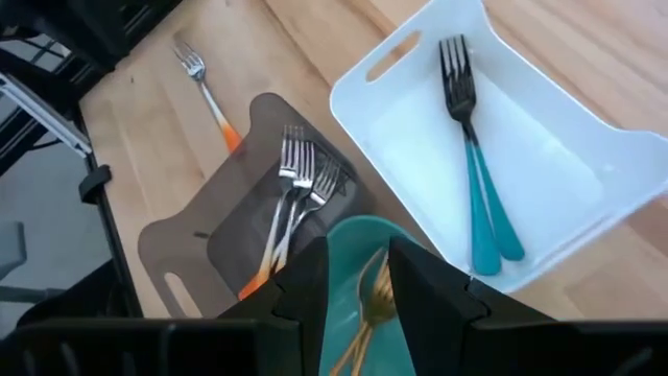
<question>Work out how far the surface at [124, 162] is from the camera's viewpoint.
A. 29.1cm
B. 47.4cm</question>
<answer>B. 47.4cm</answer>
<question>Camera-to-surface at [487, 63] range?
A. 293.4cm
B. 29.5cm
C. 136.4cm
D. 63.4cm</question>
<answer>B. 29.5cm</answer>
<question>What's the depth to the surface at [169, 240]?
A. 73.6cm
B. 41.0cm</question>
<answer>B. 41.0cm</answer>
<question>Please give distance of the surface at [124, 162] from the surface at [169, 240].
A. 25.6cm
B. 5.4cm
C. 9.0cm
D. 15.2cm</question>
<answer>D. 15.2cm</answer>
